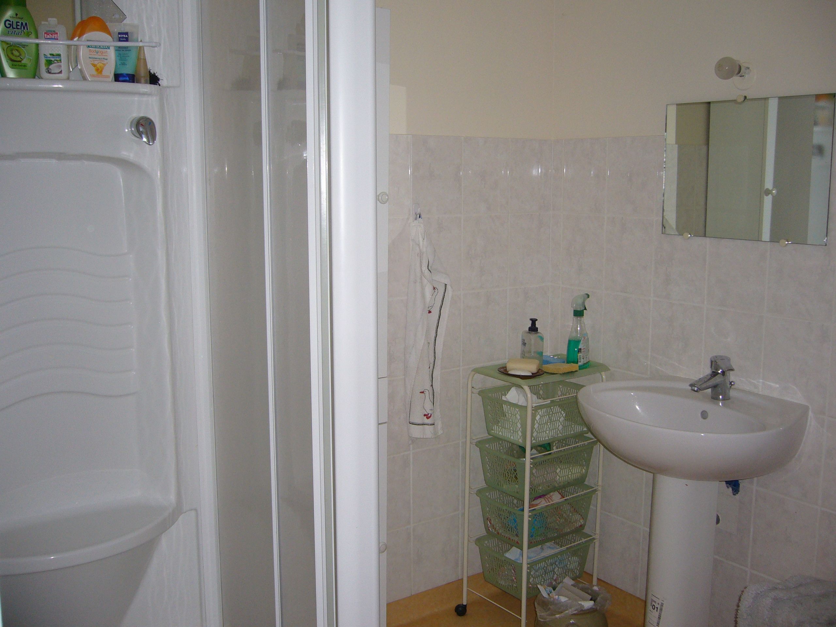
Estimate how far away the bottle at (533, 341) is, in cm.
262.6
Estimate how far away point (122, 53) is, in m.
1.923
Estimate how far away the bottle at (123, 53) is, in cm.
194.5
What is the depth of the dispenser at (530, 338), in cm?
262.6
